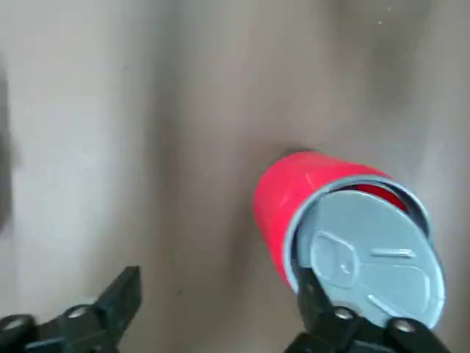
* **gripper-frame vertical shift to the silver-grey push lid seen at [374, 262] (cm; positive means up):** -6.1
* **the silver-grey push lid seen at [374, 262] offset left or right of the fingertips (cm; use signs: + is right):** 16.0
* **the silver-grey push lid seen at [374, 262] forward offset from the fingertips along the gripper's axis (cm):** 15.6
